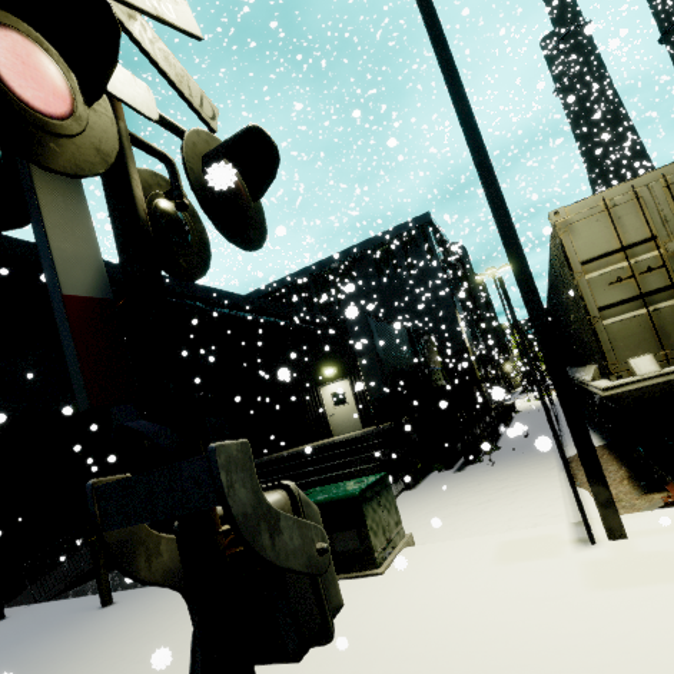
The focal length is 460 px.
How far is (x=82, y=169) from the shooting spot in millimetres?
1758

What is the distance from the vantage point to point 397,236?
36.9m

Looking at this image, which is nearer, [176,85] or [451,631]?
[176,85]

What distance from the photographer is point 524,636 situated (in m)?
3.43

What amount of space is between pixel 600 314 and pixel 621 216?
4.58ft

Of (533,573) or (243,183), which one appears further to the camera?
(533,573)

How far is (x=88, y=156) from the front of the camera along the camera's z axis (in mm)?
1810

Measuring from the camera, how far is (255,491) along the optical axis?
6.03ft

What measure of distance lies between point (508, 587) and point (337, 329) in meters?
17.5

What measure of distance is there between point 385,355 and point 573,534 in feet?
56.2

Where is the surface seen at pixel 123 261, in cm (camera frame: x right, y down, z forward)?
(-101, -35, 215)

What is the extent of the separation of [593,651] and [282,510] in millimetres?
2531

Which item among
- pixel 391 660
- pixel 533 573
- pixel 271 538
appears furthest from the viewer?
pixel 533 573

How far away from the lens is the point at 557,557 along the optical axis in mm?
4722

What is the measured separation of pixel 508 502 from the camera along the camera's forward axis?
790cm

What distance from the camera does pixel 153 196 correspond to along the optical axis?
2867 mm

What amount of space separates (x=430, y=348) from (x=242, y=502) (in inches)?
1255

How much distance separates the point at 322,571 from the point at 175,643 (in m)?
4.33

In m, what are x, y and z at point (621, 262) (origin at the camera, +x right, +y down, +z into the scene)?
(4.05, -1.04, 6.74)

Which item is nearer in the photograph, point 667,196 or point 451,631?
point 451,631

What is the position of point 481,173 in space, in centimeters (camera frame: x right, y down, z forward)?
(169, -191, 558)

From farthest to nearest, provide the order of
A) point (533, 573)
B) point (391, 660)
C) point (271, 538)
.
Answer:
point (533, 573) > point (391, 660) > point (271, 538)

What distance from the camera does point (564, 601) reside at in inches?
149
